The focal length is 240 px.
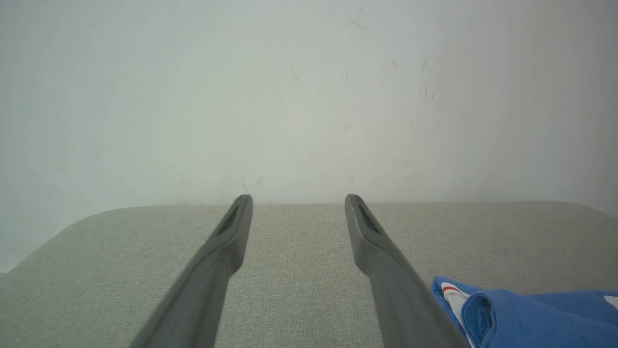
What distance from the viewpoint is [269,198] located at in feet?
1.98

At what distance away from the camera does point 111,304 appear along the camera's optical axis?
0.24 metres

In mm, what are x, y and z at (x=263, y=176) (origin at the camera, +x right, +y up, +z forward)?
(-106, -22, 578)

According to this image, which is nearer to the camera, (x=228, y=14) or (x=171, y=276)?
(x=171, y=276)

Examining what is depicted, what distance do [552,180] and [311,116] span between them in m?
0.69

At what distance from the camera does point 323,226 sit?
38.1 centimetres

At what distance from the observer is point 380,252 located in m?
0.07

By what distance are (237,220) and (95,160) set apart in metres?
0.66

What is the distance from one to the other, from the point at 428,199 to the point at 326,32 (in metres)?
0.48

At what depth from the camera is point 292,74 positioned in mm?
485

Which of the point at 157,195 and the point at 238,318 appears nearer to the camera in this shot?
the point at 238,318

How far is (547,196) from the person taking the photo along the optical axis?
63.8cm

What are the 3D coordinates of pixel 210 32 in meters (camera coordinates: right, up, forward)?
(-0.184, 0.259, 0.448)

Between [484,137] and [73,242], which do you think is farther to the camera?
[484,137]

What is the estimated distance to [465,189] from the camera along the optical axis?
2.022ft

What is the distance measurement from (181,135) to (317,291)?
451 mm

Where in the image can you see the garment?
(531, 314)

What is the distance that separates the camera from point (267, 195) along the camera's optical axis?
1.968 feet
